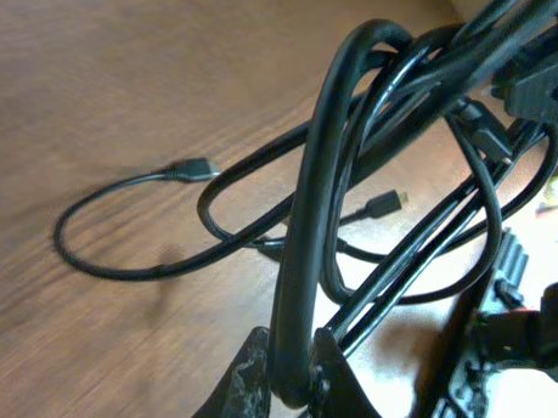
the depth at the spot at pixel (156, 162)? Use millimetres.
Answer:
The depth of the spot at pixel (156, 162) is 348mm.
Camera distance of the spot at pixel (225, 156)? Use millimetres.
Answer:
The spot at pixel (225, 156) lies at roughly 385mm from the camera.
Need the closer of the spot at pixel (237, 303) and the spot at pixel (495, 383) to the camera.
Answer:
Between the spot at pixel (237, 303) and the spot at pixel (495, 383), the lens is nearest to the spot at pixel (237, 303).
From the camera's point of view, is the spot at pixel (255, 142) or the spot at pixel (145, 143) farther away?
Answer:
Of the spot at pixel (145, 143) and the spot at pixel (255, 142), the camera is farther from the spot at pixel (255, 142).
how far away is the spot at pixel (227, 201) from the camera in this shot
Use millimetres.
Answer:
The spot at pixel (227, 201) has a depth from the camera of 371mm.
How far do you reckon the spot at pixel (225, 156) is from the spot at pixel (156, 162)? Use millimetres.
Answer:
The segment joining the spot at pixel (225, 156) and the spot at pixel (156, 162) has a length of 67mm.
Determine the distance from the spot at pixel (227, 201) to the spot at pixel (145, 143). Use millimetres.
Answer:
The straight-line distance between the spot at pixel (227, 201) and the spot at pixel (145, 143) is 87mm.
